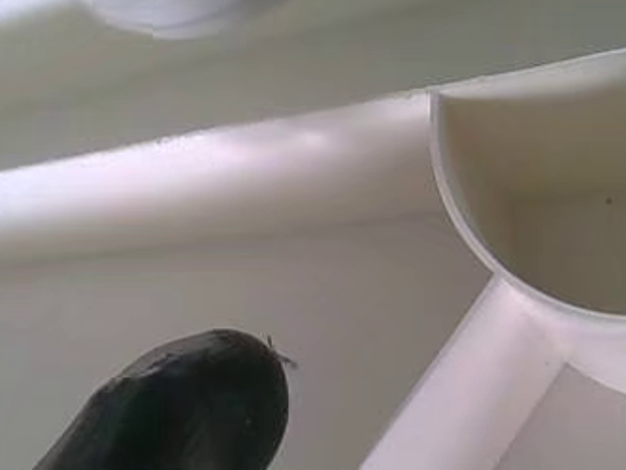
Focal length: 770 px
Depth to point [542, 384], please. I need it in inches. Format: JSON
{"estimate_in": 5.7}

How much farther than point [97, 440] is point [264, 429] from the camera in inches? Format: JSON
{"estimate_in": 1.2}

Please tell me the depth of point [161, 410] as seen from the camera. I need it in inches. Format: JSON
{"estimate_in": 2.9}

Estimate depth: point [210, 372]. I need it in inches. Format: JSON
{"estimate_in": 3.3}

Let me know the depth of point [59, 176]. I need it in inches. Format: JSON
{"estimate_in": 7.9}

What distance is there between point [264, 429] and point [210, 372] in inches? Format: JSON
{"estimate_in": 0.7}

